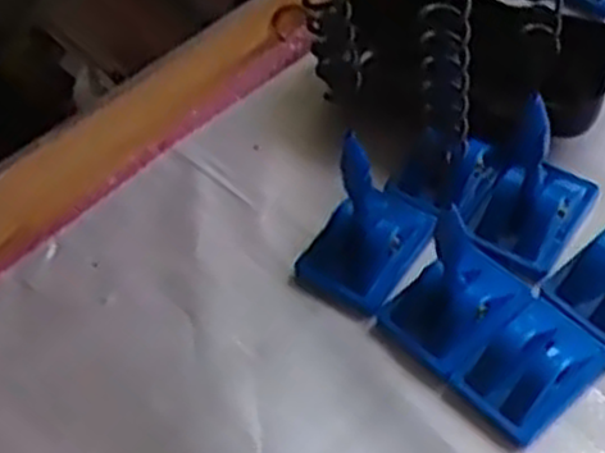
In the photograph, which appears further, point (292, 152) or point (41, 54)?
point (41, 54)

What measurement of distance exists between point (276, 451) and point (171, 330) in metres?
0.06

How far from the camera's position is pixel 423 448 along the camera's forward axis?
308mm

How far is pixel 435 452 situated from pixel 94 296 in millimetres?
133

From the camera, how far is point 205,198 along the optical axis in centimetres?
38.5

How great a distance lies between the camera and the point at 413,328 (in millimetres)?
332

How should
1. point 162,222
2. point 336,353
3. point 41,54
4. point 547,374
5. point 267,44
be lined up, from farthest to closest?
1. point 41,54
2. point 267,44
3. point 162,222
4. point 336,353
5. point 547,374

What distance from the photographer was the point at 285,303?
34.8 centimetres

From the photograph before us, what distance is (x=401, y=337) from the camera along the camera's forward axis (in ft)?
1.10

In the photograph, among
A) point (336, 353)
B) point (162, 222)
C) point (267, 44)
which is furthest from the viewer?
point (267, 44)

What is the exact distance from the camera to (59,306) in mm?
358

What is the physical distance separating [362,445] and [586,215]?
119mm

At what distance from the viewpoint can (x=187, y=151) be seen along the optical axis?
1.308 ft

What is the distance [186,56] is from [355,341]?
0.16m

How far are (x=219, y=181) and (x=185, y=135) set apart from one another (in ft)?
0.09

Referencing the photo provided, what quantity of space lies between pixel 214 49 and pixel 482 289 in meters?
0.17

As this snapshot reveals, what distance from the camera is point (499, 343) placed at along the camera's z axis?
0.31m

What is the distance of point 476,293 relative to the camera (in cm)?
32.3

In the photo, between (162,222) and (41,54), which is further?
(41,54)

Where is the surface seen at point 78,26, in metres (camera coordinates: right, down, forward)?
(-0.248, -0.223, 1.204)

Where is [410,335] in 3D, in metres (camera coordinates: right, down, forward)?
(0.036, 0.036, 0.332)

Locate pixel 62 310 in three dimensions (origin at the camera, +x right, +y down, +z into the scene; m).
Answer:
(-0.082, 0.029, 0.357)

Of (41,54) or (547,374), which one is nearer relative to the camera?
(547,374)
